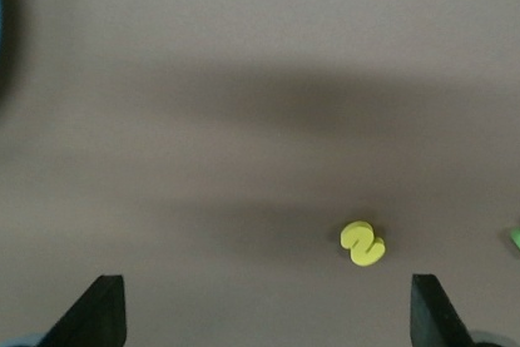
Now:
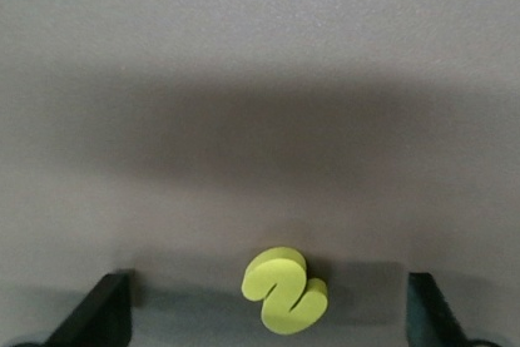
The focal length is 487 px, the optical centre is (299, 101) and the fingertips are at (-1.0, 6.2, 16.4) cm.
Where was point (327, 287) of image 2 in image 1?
[384, 241]
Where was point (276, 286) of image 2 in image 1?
[358, 241]
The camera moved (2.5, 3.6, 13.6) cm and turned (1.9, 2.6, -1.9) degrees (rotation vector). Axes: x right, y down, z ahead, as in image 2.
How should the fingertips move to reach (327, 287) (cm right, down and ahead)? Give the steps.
Same point in image 1: (384, 241)
Lens distortion: small
Corrected for the turn = (384, 241) rotated by (-1.9, -2.6, 1.9) degrees = (357, 260)
Shift in x = 357 − 327 = 30 px
Pixels from centre = 357 − 299 = 58 px
Depth = (focal length × move right − pixels from centre × move ahead) ÷ shift = (487 × 2.5 − 58 × 13.6) ÷ 30 = (1217.5 − 788.8) ÷ 30 = 428.7 ÷ 30 = 14.3 cm
Right of the camera = (x − centre x) × depth ÷ focal length = (327 − 299) × 14.3 ÷ 487 = 0.8 cm
Down from the camera = (y − centre y) × depth ÷ focal length = (287 − 101) × 14.3 ÷ 487 = 5.5 cm
From the fingertips = (right, down, depth) − fingertips = (0.8, 5.5, 14.3) − (-1.0, 6.2, 16.4) = (1.8, -0.7, -2.1) cm
Between the fingers? yes
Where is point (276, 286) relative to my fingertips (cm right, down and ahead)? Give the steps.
Same point in image 1: (358, 241)
Lens distortion: small
Corrected for the turn = (358, 241) rotated by (-1.9, -2.6, 1.9) degrees = (331, 260)
Shift in x = 331 − 276 = 55 px
Pixels from centre = 331 − 299 = 32 px
Depth = (focal length × move right − pixels from centre × move ahead) ÷ shift = (487 × 2.5 − 32 × 13.6) ÷ 55 = (1217.5 − 435.2) ÷ 55 = 782.3 ÷ 55 = 14.2 cm
Right of the camera = (x − centre x) × depth ÷ focal length = (276 − 299) × 14.2 ÷ 487 = -0.7 cm
Down from the camera = (y − centre y) × depth ÷ focal length = (286 − 101) × 14.2 ÷ 487 = 5.4 cm
From the fingertips = (right, down, depth) − fingertips = (-0.7, 5.4, 14.2) − (-1.0, 6.2, 16.4) = (0.3, -0.8, -2.2) cm
Between the fingers? yes
